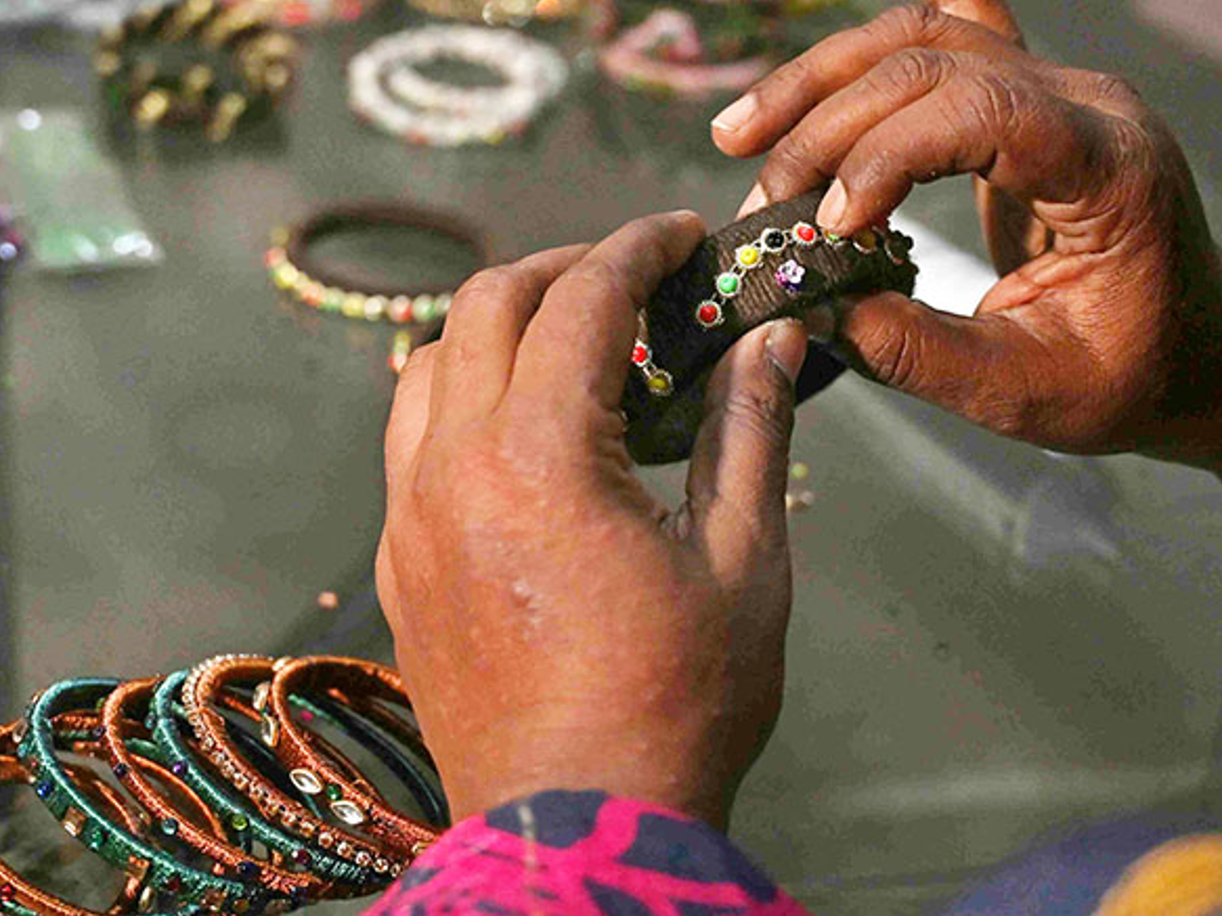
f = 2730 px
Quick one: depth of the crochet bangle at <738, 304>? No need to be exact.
56 centimeters
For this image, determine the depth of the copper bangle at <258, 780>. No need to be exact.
58 centimeters
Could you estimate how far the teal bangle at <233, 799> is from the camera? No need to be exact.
58 centimeters
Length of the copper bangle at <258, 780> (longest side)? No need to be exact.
6 centimeters
